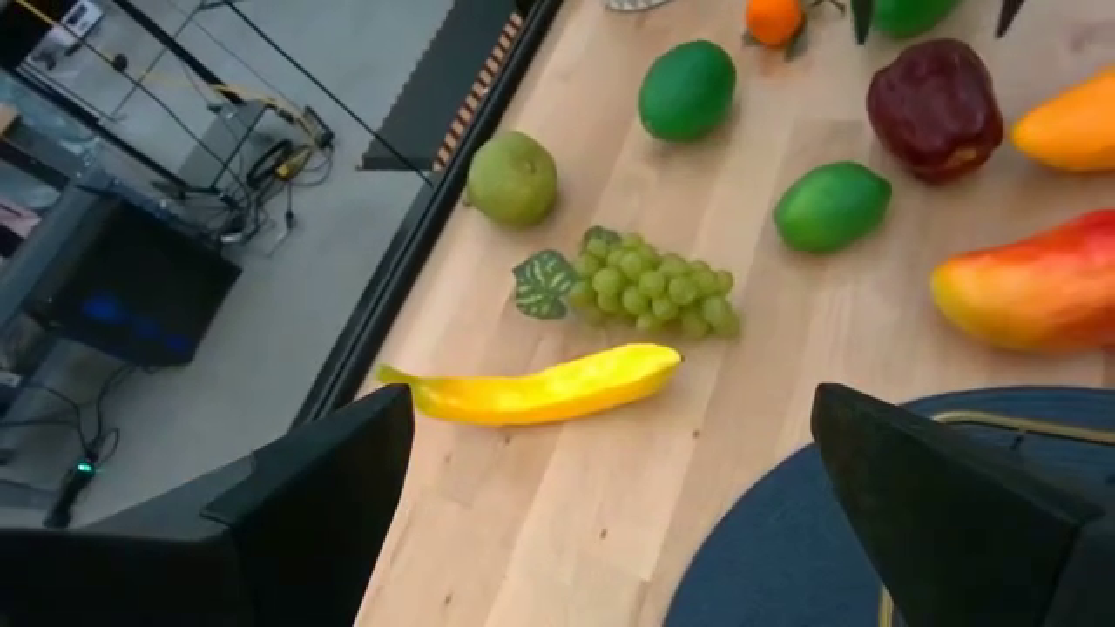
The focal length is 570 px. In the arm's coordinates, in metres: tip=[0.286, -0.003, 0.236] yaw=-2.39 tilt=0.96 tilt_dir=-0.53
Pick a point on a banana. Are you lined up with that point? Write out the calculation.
Banana: pixel (530, 387)
Going straight down, the gripper lands at: (755, 574)
Gap right in the image: about -0.127 m
Gap up in the image: about 0.122 m
Image right, in the arm's axes = (cos(yaw), sin(yaw)) = (cos(-2.39), sin(-2.39)) = (-0.731, -0.683)
Image up, in the arm's axes = (-sin(yaw), cos(yaw)) = (0.683, -0.731)
Move = gap right * image right + gap up * image up = -0.127 * (-0.731, -0.683) + 0.122 * (0.683, -0.731) = (0.176, -0.002) m
Goal = tip + move = (0.286, -0.003) + (0.176, -0.002) = (0.462, -0.005) m
Length of the move = sqrt(0.176^2 + (-0.002)^2) = 0.176 m
Lined up (within 0.02 m)? 0.176 >= 0.02, so no
